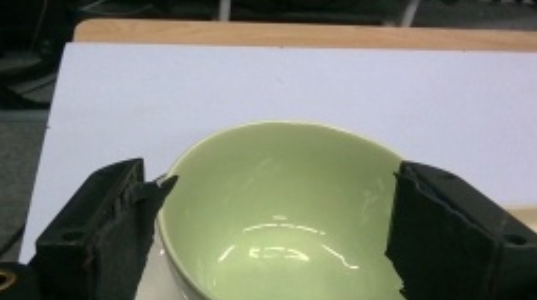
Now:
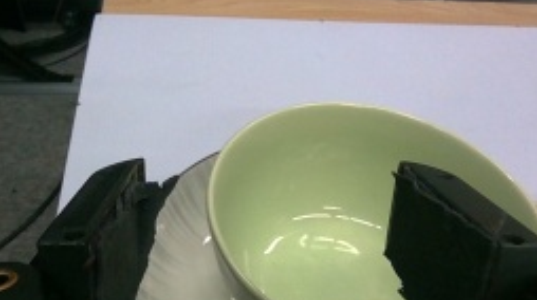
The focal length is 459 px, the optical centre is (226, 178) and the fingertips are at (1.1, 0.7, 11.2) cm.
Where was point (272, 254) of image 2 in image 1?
[225, 262]
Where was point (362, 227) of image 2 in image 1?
[311, 235]
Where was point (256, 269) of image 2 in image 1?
[209, 276]
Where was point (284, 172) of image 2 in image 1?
[233, 185]
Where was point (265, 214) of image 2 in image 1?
[216, 225]
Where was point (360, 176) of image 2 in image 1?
[307, 188]
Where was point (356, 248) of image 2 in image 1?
[305, 254]
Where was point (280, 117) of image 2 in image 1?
[230, 133]
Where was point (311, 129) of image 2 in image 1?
[258, 145]
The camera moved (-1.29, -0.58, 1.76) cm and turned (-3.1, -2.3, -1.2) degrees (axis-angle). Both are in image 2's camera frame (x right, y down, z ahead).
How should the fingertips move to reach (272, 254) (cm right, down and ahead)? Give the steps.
Match in image 1: (225, 262)
Lens distortion: small
Without the rotation = (225, 262) rotated by (3.1, 2.3, 1.2) degrees = (242, 237)
Shift in x = 242 - 272 = -30 px
Pixels from centre = 242 - 226 = 16 px
Depth = (focal length · move right - pixels from centre · move ahead) / shift = (459 · (-1.29) - 16 · 1.76) / (-30) = (-592.11 - 28.16) / (-30) = -620.27 / (-30) = 20.7 cm
Right of the camera = (x - centre x) · depth / focal length = (272 - 226) · 20.7 / 459 = 2.1 cm
Down from the camera = (y - centre y) · depth / focal length = (254 - 178) · 20.7 / 459 = 3.4 cm
Offset = (right, down, depth) - fingertips = (2.1, 3.4, 20.7) - (1.1, 0.7, 11.2) = (1.0, 2.7, 9.5) cm
Between the fingers? no
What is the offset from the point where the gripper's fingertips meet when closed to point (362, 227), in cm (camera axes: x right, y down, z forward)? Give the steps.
Match in image 1: (311, 235)
Lens distortion: small
Without the rotation = (311, 235) rotated by (3.1, 2.3, 1.2) degrees = (329, 212)
Shift in x = 329 - 362 = -33 px
Pixels from centre = 329 - 226 = 103 px
Depth = (focal length · move right - pixels from centre · move ahead) / shift = (459 · (-1.29) - 103 · 1.76) / (-33) = (-592.11 - 181.28) / (-33) = -773.39 / (-33) = 23.4 cm
Right of the camera = (x - centre x) · depth / focal length = (362 - 226) · 23.4 / 459 = 6.9 cm
Down from the camera = (y - centre y) · depth / focal length = (227 - 178) · 23.4 / 459 = 2.5 cm
Offset = (right, down, depth) - fingertips = (6.9, 2.5, 23.4) - (1.1, 0.7, 11.2) = (5.8, 1.8, 12.2) cm
Between the fingers? no
